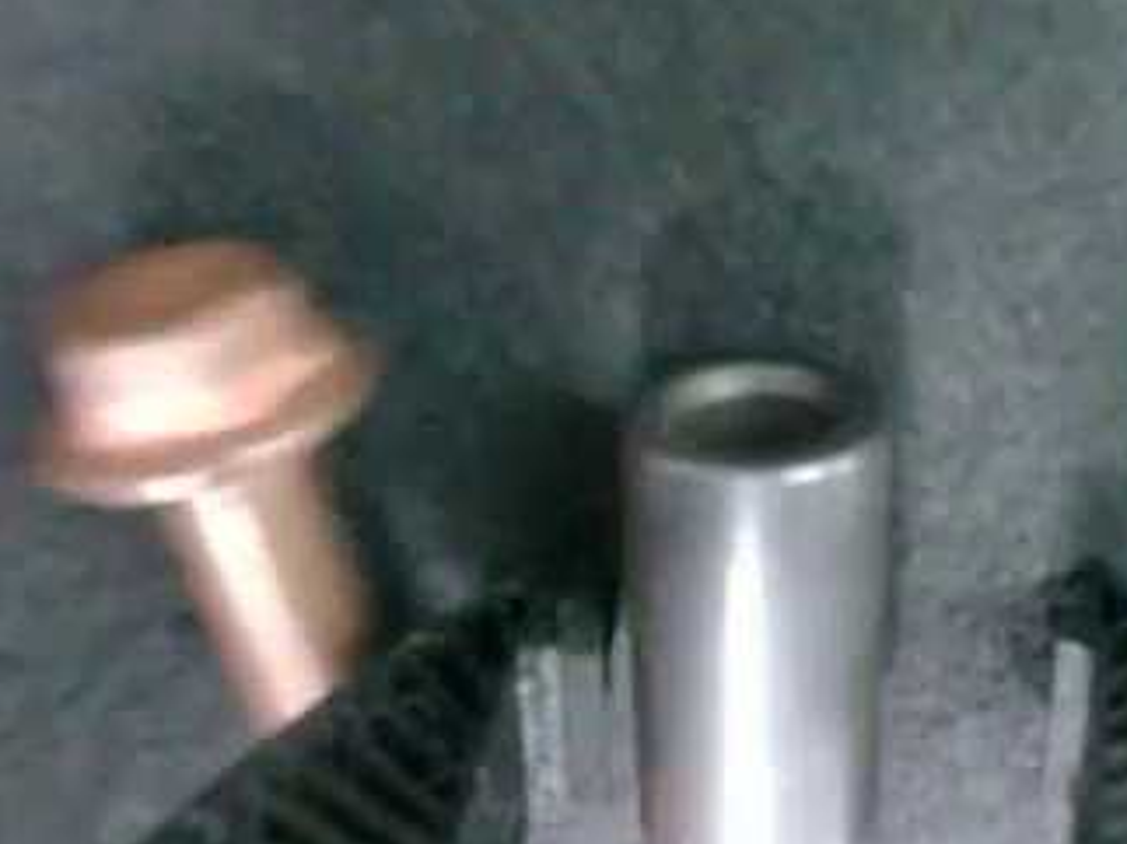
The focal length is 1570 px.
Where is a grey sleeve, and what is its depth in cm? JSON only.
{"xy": [757, 625], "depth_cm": 10.5}
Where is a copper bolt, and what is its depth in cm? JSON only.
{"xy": [218, 414], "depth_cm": 10.5}
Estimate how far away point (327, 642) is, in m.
0.116
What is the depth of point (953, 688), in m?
0.120
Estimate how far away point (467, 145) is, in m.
0.100
